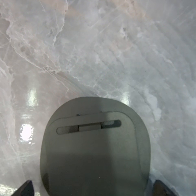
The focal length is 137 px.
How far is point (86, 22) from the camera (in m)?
0.122
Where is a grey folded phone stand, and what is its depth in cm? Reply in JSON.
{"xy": [92, 148], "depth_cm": 9.0}
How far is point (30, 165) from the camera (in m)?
0.110
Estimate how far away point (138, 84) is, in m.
0.112
